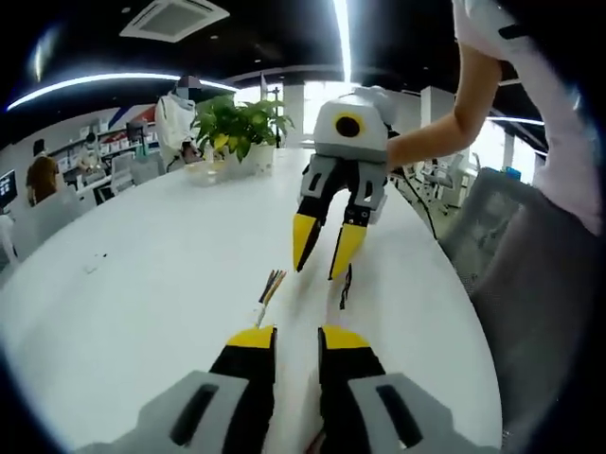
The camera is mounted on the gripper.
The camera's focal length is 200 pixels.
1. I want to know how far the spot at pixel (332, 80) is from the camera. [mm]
3924 mm
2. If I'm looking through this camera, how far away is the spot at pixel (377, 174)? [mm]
190 mm
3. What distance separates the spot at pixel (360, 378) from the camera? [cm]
5.6 cm
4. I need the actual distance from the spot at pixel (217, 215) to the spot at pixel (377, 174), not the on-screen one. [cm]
32.8 cm
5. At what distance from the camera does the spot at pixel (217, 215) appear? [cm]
39.4 cm
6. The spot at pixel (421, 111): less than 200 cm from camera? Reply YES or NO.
NO
